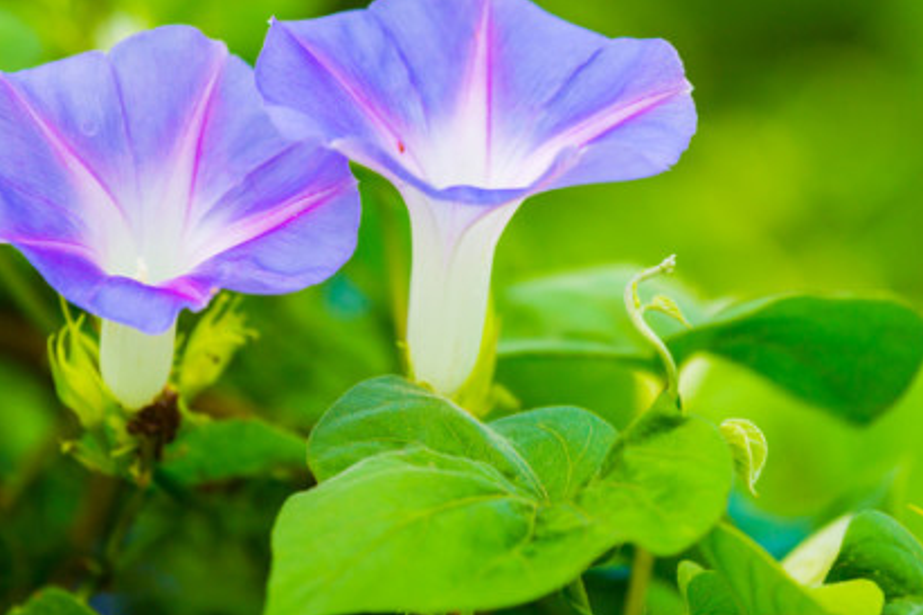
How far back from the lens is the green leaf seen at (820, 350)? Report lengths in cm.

32.1 cm

